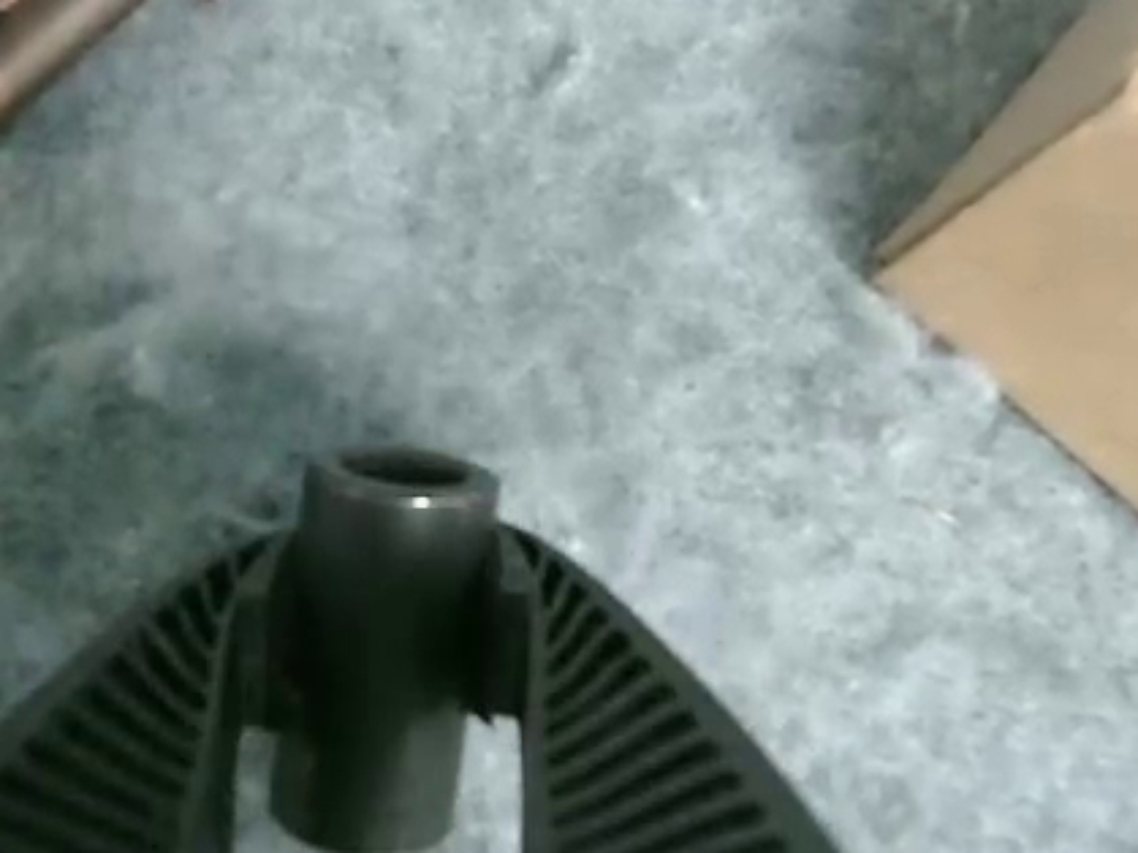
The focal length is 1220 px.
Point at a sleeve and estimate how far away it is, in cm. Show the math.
Position in the image: (378, 688)
Endpoints: (385, 449), (385, 851)
Span in pixels = 851 − 449 = 402 px
Physical span ≈ 3.9 cm
Distance from the camera = focal length × physical span ÷ span in pixels = 1220 × 3.9 ÷ 402 = 11.8 cm
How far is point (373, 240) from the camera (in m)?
0.16
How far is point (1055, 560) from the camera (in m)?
0.16
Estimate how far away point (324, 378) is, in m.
0.15
